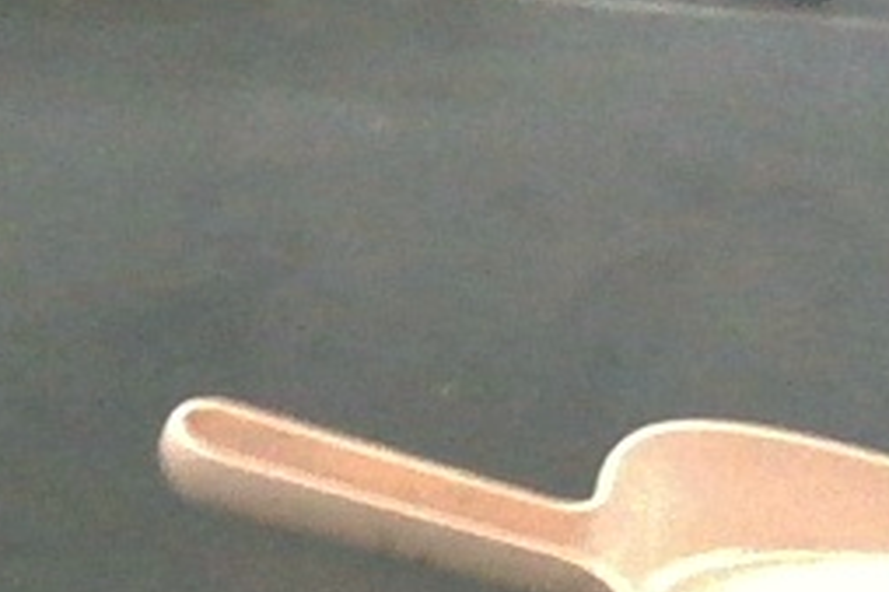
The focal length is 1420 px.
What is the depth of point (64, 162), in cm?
88.3
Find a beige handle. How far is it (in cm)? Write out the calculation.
Pixel: (253, 464)
Edges: (162, 436), (591, 564)
Size in pixels = √((591 − 162)² + (564 − 436)²) = 448 px
Real size ≈ 12.1 cm
Distance = focal length × real size / size in pixels = 1420 × 12.1 / 448 = 38.4 cm
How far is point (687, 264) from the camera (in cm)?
80.8
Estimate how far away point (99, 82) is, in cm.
104.4
